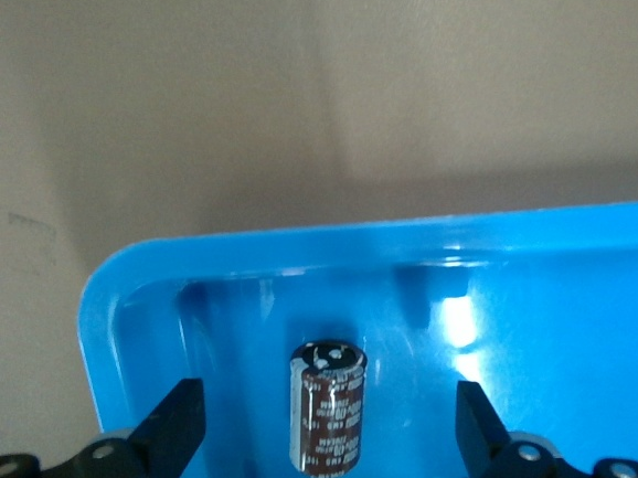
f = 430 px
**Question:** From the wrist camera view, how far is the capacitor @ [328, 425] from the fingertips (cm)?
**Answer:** 0.7 cm, roughly.

